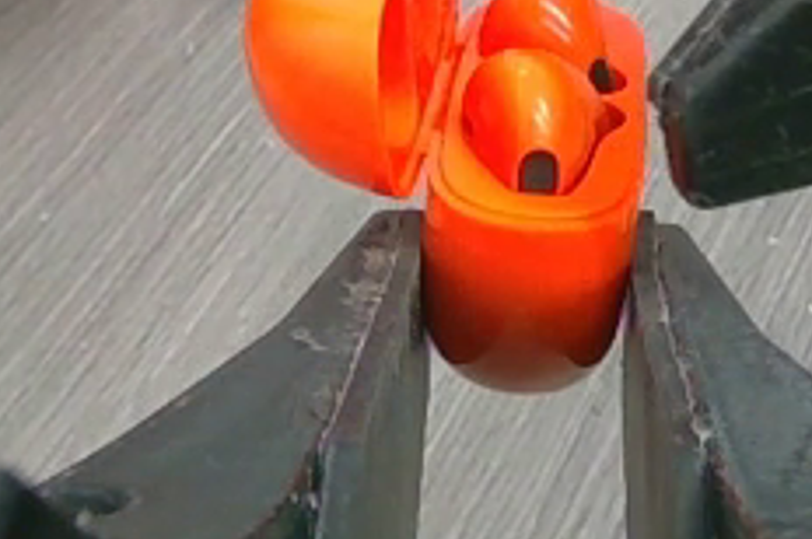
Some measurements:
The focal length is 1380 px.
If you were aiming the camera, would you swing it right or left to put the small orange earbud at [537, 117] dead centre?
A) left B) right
B
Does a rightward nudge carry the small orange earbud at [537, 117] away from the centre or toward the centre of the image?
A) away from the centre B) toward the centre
A
